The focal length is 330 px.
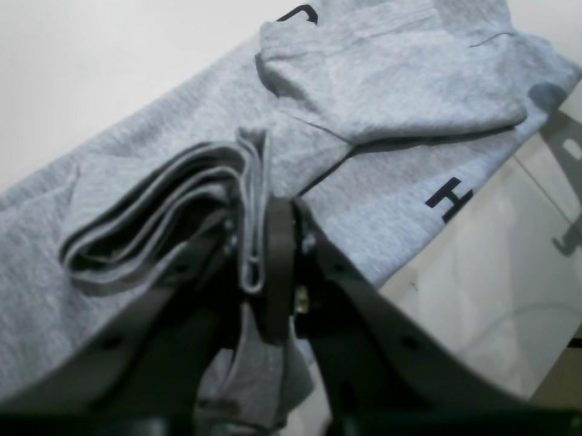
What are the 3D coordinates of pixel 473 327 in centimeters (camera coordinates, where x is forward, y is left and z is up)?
(21.8, -11.5, -7.0)

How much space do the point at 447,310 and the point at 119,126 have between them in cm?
22.6

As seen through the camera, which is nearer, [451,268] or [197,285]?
[197,285]

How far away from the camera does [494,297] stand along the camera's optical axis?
22.8 cm

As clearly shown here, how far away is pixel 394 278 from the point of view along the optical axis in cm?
20.9

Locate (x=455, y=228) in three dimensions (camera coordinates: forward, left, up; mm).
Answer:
(230, -109, -7)

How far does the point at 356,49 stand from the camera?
0.22 metres

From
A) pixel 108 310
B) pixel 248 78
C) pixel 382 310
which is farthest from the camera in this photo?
pixel 248 78

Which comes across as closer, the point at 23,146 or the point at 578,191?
the point at 23,146

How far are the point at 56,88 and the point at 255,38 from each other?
0.12 metres

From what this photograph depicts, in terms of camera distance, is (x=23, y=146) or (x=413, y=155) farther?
(x=413, y=155)

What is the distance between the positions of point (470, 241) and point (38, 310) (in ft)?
0.82

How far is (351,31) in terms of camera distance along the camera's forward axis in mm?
224

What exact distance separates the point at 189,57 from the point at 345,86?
0.10 metres

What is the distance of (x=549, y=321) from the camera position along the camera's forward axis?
0.24m

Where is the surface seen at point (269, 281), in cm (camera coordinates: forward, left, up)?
(9.3, 0.6, -1.8)

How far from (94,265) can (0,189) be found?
0.249 ft

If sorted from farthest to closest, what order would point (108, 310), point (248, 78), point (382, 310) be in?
point (248, 78)
point (108, 310)
point (382, 310)

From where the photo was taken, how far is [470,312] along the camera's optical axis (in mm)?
220

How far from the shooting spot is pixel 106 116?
0.18m

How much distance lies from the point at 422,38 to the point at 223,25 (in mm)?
140

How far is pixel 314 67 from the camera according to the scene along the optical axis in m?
0.21

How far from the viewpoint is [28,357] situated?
0.13 meters
